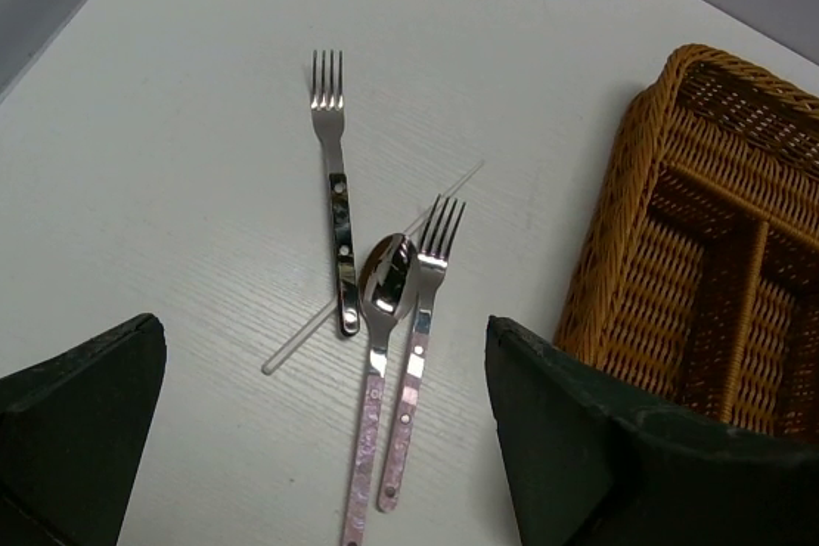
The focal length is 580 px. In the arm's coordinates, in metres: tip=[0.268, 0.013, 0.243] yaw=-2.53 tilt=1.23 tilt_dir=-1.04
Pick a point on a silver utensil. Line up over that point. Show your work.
Silver utensil: pixel (388, 294)
Spot straight below the gripper: (250, 410)
Offset right in the picture ≈ 0.085 m
Offset up in the picture ≈ 0.076 m
Picture right, in the arm's axes = (cos(yaw), sin(yaw)) = (cos(-2.53), sin(-2.53)) = (-0.819, -0.574)
Picture up, in the arm's axes = (-sin(yaw), cos(yaw)) = (0.574, -0.819)
Move = offset right * picture right + offset up * picture up = 0.085 * (-0.819, -0.574) + 0.076 * (0.574, -0.819) = (-0.026, -0.111) m
Target = tip + move = (0.268, 0.013) + (-0.026, -0.111) = (0.242, -0.098) m
Length of the move = sqrt((-0.026)^2 + (-0.111)^2) = 0.114 m
Lined up already (within 0.02 m)? 0.114 >= 0.02, so no
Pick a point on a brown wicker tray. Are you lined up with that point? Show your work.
Brown wicker tray: pixel (697, 301)
Spot straight below the gripper: (250, 410)
Offset right in the picture ≈ 0.334 m
Offset up in the picture ≈ 0.087 m
Picture right, in the arm's axes = (cos(yaw), sin(yaw)) = (cos(-2.53), sin(-2.53)) = (-0.819, -0.574)
Picture up, in the arm's axes = (-sin(yaw), cos(yaw)) = (0.574, -0.819)
Move = offset right * picture right + offset up * picture up = 0.334 * (-0.819, -0.574) + 0.087 * (0.574, -0.819) = (-0.224, -0.263) m
Target = tip + move = (0.268, 0.013) + (-0.224, -0.263) = (0.044, -0.250) m
Length of the move = sqrt((-0.224)^2 + (-0.263)^2) = 0.345 m
Lined up (within 0.02 m)? 0.345 >= 0.02, so no
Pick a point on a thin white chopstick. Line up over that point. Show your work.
Thin white chopstick: pixel (316, 320)
Spot straight below the gripper: (250, 410)
Offset right in the picture ≈ 0.041 m
Offset up in the picture ≈ 0.060 m
Picture right, in the arm's axes = (cos(yaw), sin(yaw)) = (cos(-2.53), sin(-2.53)) = (-0.819, -0.574)
Picture up, in the arm's axes = (-sin(yaw), cos(yaw)) = (0.574, -0.819)
Move = offset right * picture right + offset up * picture up = 0.041 * (-0.819, -0.574) + 0.060 * (0.574, -0.819) = (0.001, -0.073) m
Target = tip + move = (0.268, 0.013) + (0.001, -0.073) = (0.269, -0.060) m
Length of the move = sqrt(0.001^2 + (-0.073)^2) = 0.073 m
Lined up already (within 0.02 m)? 0.073 >= 0.02, so no
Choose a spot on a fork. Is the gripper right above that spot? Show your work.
Fork: pixel (440, 227)
Spot straight below the gripper: (250, 410)
Offset right in the picture ≈ 0.130 m
Offset up in the picture ≈ 0.133 m
Picture right, in the arm's axes = (cos(yaw), sin(yaw)) = (cos(-2.53), sin(-2.53)) = (-0.819, -0.574)
Picture up, in the arm's axes = (-sin(yaw), cos(yaw)) = (0.574, -0.819)
Move = offset right * picture right + offset up * picture up = 0.130 * (-0.819, -0.574) + 0.133 * (0.574, -0.819) = (-0.030, -0.184) m
Target = tip + move = (0.268, 0.013) + (-0.030, -0.184) = (0.238, -0.171) m
Length of the move = sqrt((-0.030)^2 + (-0.184)^2) = 0.186 m
Lined up (within 0.02 m)? 0.186 >= 0.02, so no
